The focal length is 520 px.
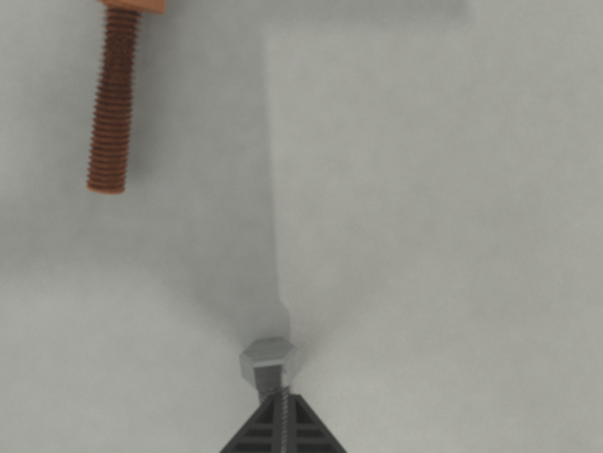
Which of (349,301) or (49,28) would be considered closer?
(49,28)

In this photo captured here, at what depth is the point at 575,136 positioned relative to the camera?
0.12 m

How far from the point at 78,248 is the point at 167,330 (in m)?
0.03

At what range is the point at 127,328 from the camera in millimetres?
127

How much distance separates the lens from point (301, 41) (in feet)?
0.37

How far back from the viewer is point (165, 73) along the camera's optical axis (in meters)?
0.11

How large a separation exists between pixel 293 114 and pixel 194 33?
2.7 cm

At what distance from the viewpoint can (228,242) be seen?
122 mm

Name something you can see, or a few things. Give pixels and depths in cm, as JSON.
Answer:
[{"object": "bolt", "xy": [271, 371], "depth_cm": 11.8}]

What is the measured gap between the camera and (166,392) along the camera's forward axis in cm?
13.2

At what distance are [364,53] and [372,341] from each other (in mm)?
69

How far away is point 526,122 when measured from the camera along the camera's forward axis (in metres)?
0.12

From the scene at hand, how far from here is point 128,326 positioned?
0.415 ft

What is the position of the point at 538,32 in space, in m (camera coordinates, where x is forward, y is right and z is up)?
(0.114, 0.052, 0.042)

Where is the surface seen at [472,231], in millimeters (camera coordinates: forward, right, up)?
(126, 41, -1)

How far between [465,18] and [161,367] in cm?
10.7
